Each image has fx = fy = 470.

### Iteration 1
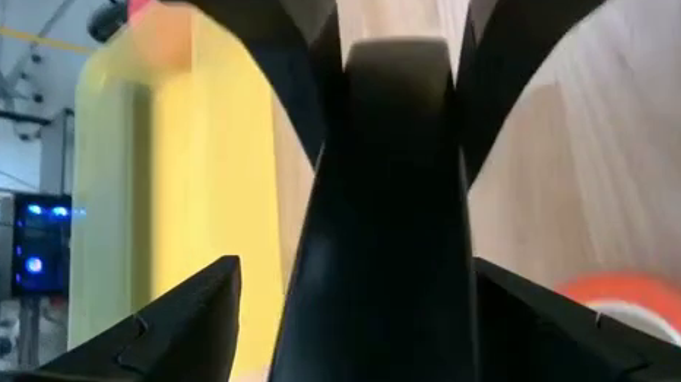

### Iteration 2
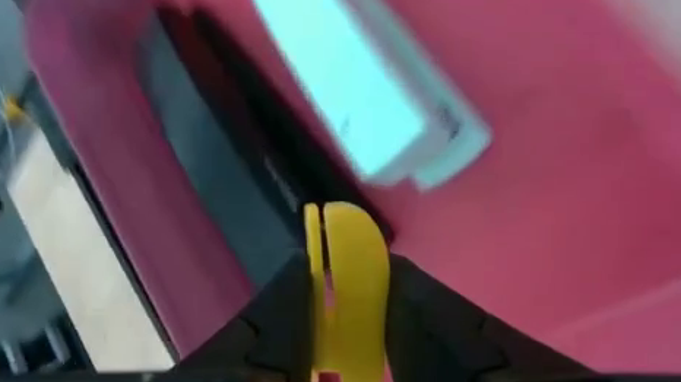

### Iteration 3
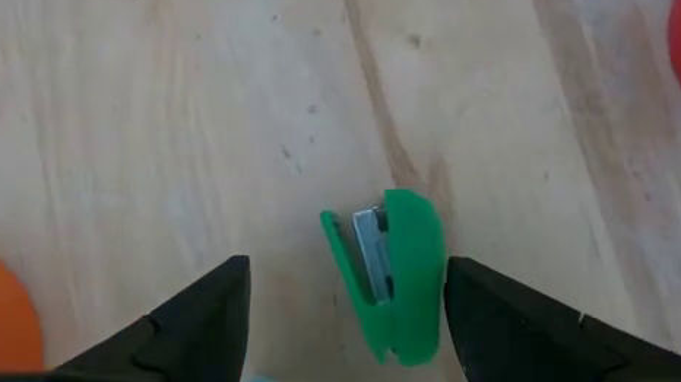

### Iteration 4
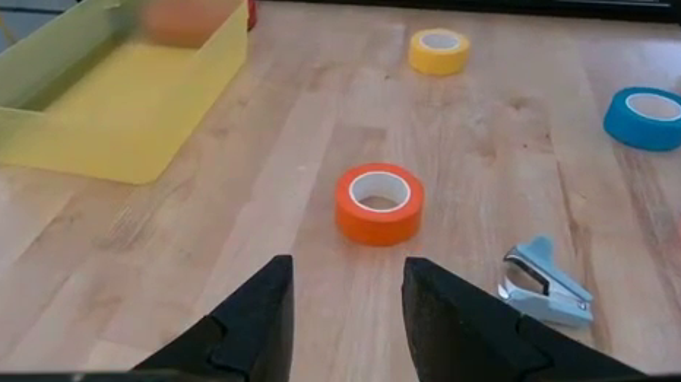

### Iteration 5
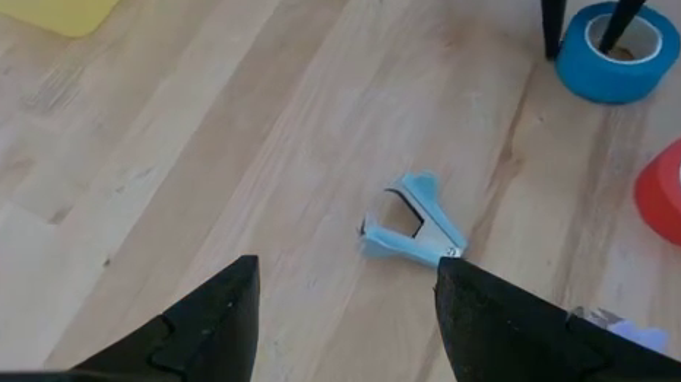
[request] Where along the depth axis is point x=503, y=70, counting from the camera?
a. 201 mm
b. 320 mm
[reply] b
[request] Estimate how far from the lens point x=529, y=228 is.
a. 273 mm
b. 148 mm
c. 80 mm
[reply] a
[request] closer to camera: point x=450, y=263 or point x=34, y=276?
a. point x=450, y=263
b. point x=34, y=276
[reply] a
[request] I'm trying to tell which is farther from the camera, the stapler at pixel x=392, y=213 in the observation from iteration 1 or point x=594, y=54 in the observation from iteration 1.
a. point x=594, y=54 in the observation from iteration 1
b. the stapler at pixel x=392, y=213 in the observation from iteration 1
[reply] a
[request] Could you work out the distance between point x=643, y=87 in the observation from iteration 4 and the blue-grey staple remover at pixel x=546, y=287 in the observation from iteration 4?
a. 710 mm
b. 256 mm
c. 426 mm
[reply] b
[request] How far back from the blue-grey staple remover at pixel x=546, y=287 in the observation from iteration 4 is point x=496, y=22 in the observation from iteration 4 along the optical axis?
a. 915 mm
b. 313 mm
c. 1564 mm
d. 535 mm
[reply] b
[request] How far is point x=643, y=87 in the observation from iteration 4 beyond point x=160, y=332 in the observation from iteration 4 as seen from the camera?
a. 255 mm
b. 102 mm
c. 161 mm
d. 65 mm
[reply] c
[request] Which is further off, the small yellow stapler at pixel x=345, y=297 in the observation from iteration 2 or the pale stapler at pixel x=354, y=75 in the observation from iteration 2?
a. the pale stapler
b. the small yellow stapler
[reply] a
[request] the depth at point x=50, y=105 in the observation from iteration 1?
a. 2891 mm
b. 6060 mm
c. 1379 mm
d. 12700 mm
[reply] a
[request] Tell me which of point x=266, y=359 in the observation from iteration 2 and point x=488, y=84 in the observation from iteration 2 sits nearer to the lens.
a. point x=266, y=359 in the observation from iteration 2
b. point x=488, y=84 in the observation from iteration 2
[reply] a
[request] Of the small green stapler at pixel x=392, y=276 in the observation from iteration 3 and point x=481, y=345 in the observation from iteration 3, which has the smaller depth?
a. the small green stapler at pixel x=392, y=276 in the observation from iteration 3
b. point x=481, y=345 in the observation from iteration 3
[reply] b
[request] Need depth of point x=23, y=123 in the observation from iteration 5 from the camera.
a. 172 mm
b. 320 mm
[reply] b
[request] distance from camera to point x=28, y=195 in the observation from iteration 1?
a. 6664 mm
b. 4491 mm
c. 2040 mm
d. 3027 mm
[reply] c
